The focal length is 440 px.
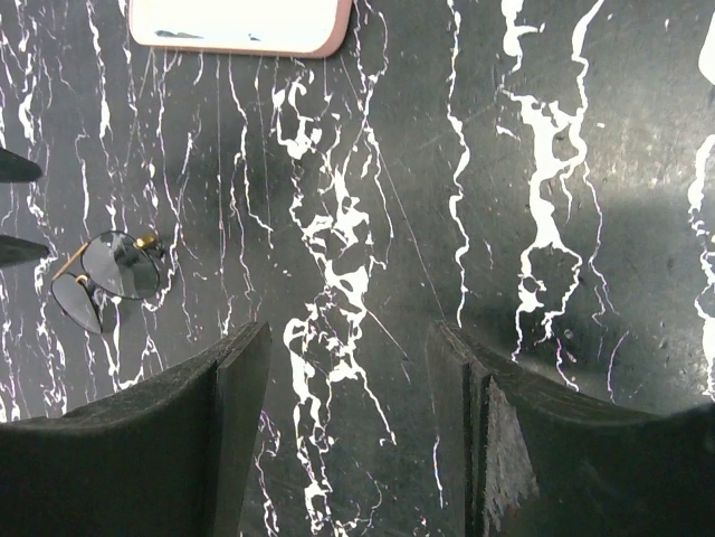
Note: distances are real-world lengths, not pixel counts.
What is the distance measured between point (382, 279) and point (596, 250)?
9.9 cm

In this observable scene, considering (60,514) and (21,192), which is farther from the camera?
(21,192)

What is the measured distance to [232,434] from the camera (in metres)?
0.107

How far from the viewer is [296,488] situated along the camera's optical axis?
28.0 centimetres

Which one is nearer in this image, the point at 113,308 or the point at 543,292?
the point at 543,292

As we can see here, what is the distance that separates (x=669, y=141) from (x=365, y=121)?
0.424ft

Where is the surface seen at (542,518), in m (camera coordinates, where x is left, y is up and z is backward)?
(-0.028, -0.037, -0.065)

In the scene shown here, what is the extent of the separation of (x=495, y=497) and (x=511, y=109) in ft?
0.510

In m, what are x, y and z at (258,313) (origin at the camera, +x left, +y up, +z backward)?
(0.063, -0.026, -0.277)

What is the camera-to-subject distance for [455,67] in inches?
7.65

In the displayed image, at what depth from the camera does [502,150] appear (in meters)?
0.189

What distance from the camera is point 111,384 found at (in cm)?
38.0

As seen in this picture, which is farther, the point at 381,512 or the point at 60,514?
the point at 381,512

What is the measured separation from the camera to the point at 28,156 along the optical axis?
1.328ft

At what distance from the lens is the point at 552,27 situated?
17.3 centimetres

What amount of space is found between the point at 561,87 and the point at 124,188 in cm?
30.5

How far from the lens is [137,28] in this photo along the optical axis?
28.2 cm
